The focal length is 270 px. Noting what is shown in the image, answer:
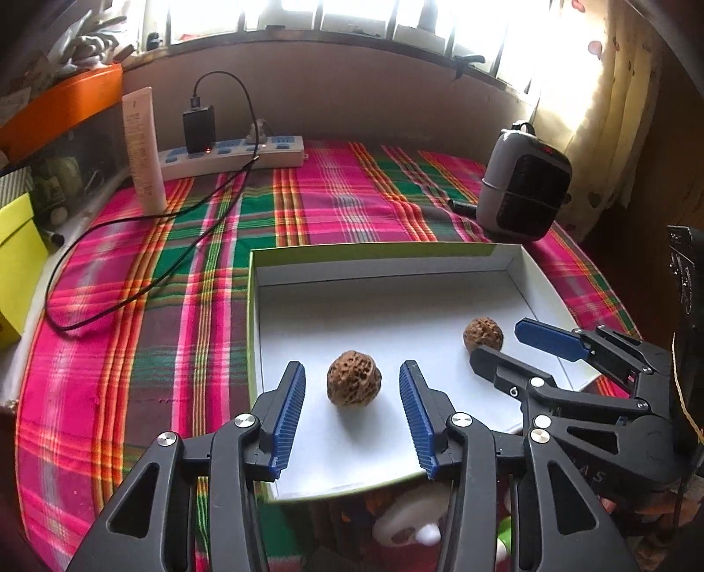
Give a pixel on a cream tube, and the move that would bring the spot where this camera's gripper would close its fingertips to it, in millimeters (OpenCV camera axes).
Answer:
(143, 149), offset (-208, -185, 50)

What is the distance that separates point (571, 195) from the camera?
542 millimetres

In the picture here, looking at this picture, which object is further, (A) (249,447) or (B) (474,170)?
(B) (474,170)

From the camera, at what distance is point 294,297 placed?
18.9 centimetres

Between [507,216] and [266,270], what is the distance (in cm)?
26.3

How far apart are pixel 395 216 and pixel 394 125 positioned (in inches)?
12.73

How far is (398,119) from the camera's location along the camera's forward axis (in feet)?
1.49

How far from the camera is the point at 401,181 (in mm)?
351

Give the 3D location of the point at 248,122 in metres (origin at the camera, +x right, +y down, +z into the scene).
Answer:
(-0.187, -0.320, 0.389)

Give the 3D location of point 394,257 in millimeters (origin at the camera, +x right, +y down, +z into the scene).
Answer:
(33, -32, 202)

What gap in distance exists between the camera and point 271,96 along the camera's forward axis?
0.37 meters

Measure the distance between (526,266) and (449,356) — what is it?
13.0 cm

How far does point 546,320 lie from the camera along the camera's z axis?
0.652 ft

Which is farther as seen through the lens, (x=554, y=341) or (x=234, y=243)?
(x=234, y=243)

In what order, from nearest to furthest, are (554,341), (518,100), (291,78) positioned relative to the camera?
(554,341) < (291,78) < (518,100)

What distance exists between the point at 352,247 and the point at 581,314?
0.900ft

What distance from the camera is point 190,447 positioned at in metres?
0.07

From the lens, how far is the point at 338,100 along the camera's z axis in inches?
15.88
